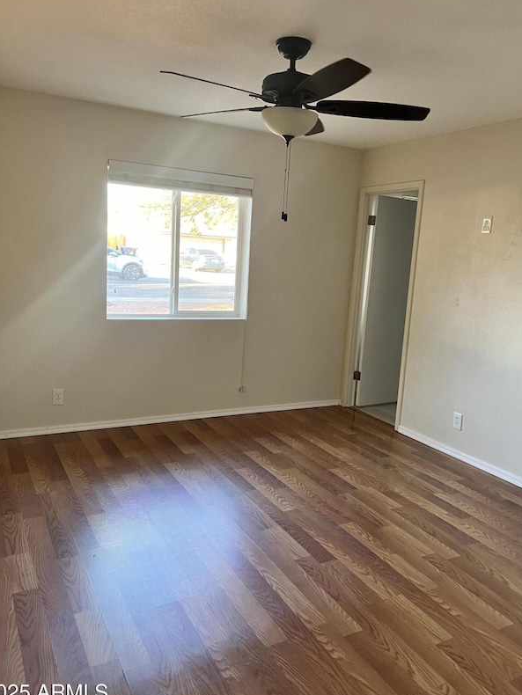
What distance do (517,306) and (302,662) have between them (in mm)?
2672

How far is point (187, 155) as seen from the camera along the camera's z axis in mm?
4077

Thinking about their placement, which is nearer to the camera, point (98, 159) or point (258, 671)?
point (258, 671)

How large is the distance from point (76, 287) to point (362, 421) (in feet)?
8.90

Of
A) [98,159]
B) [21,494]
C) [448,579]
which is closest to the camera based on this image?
[448,579]

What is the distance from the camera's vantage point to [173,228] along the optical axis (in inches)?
165

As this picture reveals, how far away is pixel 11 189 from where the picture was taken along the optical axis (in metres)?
3.55

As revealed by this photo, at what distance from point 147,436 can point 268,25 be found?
2.87 meters

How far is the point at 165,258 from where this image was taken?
421 centimetres

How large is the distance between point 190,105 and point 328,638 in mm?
3307

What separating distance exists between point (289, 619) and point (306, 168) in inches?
145

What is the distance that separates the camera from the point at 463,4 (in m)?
2.00

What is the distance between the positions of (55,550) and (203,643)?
929 millimetres

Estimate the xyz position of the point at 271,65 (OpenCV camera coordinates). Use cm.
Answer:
(6, -151, 279)

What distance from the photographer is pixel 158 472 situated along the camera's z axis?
337 centimetres

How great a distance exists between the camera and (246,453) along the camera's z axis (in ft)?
12.4

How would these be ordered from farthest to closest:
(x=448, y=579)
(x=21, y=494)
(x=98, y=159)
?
(x=98, y=159), (x=21, y=494), (x=448, y=579)

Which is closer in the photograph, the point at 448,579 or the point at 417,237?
the point at 448,579

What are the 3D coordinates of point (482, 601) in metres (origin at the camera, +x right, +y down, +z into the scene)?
(0.97, 1.11, 2.25)

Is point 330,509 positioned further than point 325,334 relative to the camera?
No

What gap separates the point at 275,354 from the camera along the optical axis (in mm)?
4737

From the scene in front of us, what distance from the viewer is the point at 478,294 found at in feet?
12.3

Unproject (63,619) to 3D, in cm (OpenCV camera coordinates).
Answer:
(-75, 104, 198)
